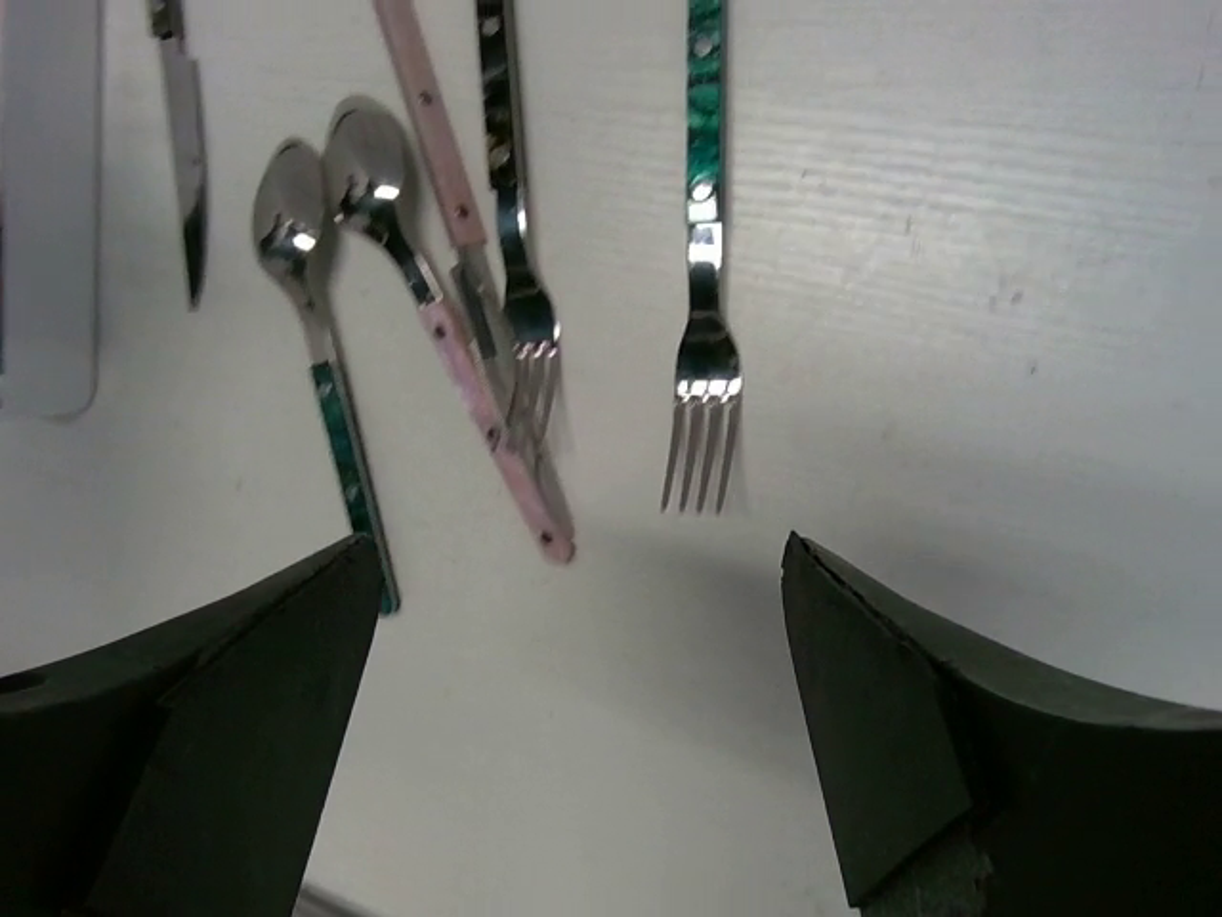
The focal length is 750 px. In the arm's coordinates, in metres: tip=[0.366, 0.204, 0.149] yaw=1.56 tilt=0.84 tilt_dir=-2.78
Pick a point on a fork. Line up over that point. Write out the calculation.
Fork: at (701, 428)
Spot straight below the gripper: (729, 474)
Gap right in the image ≈ -0.011 m
Gap up in the image ≈ 0.016 m
Image right, in the arm's axes = (cos(yaw), sin(yaw)) = (cos(1.56), sin(1.56)) = (0.011, 1.000)
Image up, in the arm's axes = (-sin(yaw), cos(yaw)) = (-1.000, 0.011)
Move = gap right × image right + gap up × image up = -0.011 × (0.011, 1.000) + 0.016 × (-1.000, 0.011) = (-0.016, -0.011) m
Target = tip + move = (0.366, 0.204) + (-0.016, -0.011) = (0.350, 0.193) m
Length of the move = √((-0.016)² + (-0.011)²) = 0.019 m
Lined up before moving (within 0.02 m)? 0.019 < 0.02, so yes
